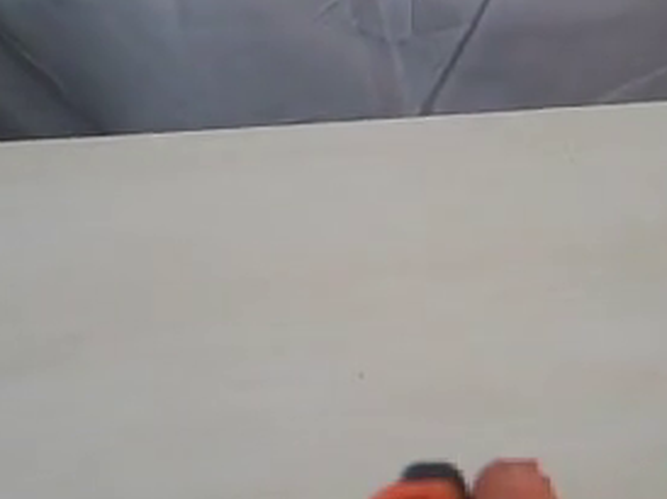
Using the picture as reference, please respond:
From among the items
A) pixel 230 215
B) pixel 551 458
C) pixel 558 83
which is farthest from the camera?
pixel 558 83

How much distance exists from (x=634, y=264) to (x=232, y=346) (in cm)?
18.5

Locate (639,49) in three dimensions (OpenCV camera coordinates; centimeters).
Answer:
(21.7, -14.3, 83.5)

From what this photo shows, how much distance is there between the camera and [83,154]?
67.8 centimetres

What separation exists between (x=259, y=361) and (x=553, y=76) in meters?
0.443

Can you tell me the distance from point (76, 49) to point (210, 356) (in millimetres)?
456

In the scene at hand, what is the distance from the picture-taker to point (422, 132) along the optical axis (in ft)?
2.234

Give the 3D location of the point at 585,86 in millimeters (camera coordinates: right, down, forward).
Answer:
(182, -118, 853)

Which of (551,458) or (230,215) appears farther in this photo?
(230,215)

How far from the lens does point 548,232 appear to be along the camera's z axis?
0.568 meters

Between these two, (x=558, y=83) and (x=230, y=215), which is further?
(x=558, y=83)

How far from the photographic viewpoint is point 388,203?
0.604m

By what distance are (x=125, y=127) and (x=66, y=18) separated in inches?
3.59

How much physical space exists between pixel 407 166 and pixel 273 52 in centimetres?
24.6

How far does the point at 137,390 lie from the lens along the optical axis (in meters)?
0.476

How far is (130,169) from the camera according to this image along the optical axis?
658mm

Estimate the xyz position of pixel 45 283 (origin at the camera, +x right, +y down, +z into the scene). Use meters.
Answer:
(-0.127, 0.015, 0.553)

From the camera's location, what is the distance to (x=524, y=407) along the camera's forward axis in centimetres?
44.6

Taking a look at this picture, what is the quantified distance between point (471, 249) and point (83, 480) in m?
0.213

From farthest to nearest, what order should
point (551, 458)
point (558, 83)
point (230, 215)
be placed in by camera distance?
point (558, 83) → point (230, 215) → point (551, 458)

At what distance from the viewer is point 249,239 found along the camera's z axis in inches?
22.77

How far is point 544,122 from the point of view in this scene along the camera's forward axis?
2.251 ft
